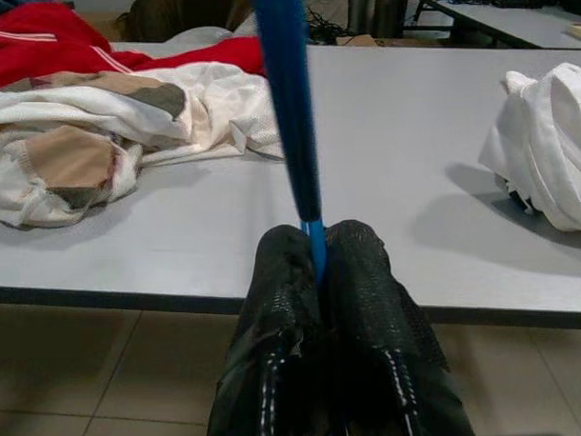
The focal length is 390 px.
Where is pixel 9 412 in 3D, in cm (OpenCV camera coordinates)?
(-60.0, 41.6, 82.5)

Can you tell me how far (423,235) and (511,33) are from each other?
0.87 meters

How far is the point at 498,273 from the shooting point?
242 mm

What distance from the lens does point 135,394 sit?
2.817 feet

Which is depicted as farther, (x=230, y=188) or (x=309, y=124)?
(x=230, y=188)

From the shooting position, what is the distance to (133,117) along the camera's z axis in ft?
0.98

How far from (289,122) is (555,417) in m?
1.09

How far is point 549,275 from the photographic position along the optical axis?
24.2 cm

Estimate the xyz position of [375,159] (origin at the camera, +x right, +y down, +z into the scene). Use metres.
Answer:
(0.081, -0.055, 0.359)

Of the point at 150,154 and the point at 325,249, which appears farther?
the point at 150,154

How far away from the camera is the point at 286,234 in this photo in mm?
85

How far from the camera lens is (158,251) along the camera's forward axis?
25.1 centimetres

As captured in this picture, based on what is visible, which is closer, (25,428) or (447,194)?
(447,194)

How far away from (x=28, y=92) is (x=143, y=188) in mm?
100

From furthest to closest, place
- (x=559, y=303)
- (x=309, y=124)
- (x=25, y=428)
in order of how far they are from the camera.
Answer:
(x=25, y=428), (x=559, y=303), (x=309, y=124)

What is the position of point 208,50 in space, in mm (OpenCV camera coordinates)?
(-116, -237, 542)

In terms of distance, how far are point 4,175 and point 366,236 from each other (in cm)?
25.9

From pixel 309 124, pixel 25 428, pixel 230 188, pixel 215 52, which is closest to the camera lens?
pixel 309 124

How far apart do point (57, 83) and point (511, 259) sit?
1.238 ft

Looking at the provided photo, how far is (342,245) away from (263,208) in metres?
0.21

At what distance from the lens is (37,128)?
0.27 metres

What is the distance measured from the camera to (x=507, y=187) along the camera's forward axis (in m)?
0.31

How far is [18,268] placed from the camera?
0.760ft
